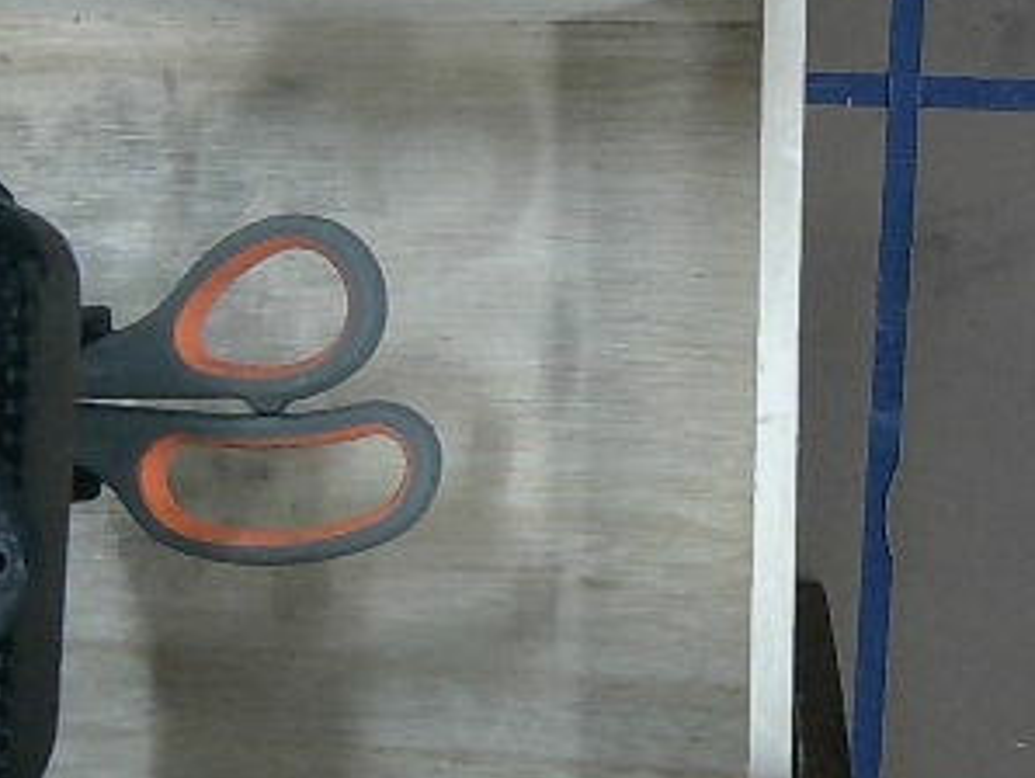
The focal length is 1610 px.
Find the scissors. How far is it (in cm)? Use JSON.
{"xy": [168, 356], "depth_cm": 37.4}
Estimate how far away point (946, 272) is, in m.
0.503
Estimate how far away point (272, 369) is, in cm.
39.1
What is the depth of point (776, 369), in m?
0.349
